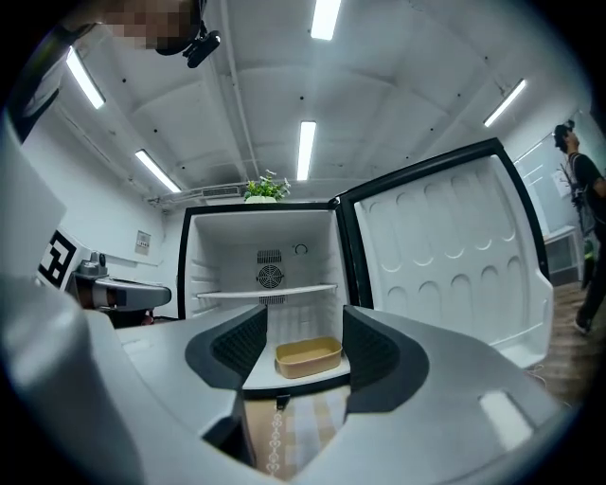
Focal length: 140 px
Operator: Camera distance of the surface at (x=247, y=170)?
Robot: Roughly 122.8in from the viewpoint.
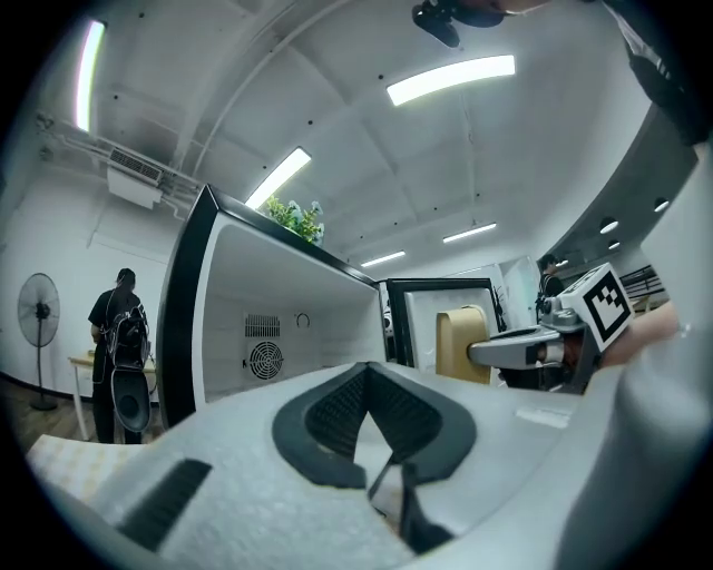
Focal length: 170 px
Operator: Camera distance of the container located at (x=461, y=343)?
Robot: Roughly 7.2in from the viewpoint.
